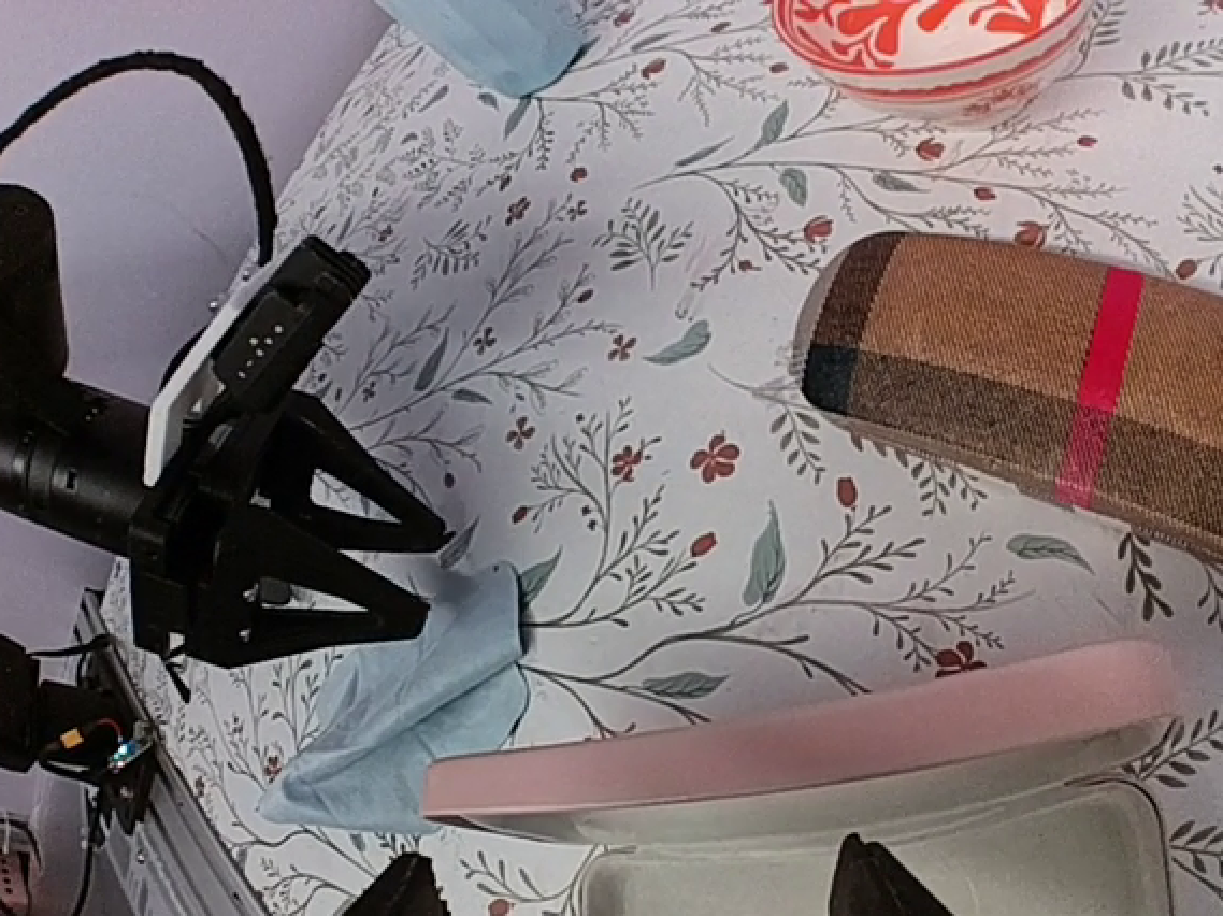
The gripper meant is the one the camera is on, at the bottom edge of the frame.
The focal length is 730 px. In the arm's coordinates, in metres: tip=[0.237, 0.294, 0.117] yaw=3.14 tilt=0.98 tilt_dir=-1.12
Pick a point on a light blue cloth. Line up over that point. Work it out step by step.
Light blue cloth: pixel (445, 693)
Spot straight below the gripper: (860, 835)
Gap right in the picture ≈ -0.148 m
Gap up in the picture ≈ 0.055 m
Picture right, in the arm's axes = (cos(yaw), sin(yaw)) = (cos(3.14), sin(3.14)) = (-1.000, 0.002)
Picture up, in the arm's axes = (-sin(yaw), cos(yaw)) = (-0.002, -1.000)
Move = gap right × picture right + gap up × picture up = -0.148 × (-1.000, 0.002) + 0.055 × (-0.002, -1.000) = (0.148, -0.055) m
New position = tip + move = (0.237, 0.294) + (0.148, -0.055) = (0.385, 0.239) m
Distance to move = √(0.148² + (-0.055)²) = 0.158 m
Already lined up (within 0.02 m)? 0.158 ≥ 0.02, so no
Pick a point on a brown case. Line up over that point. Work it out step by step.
Brown case: pixel (1138, 398)
Spot straight below the gripper: (860, 835)
Gap right in the picture ≈ 0.090 m
Gap up in the picture ≈ 0.086 m
Picture right, in the arm's axes = (cos(yaw), sin(yaw)) = (cos(3.14), sin(3.14)) = (-1.000, 0.002)
Picture up, in the arm's axes = (-sin(yaw), cos(yaw)) = (-0.002, -1.000)
Move = gap right × picture right + gap up × picture up = 0.090 × (-1.000, 0.002) + 0.086 × (-0.002, -1.000) = (-0.090, -0.086) m
New position = tip + move = (0.237, 0.294) + (-0.090, -0.086) = (0.147, 0.208) m
Distance to move = √((-0.090)² + (-0.086)²) = 0.124 m
Already lined up (within 0.02 m)? 0.124 ≥ 0.02, so no
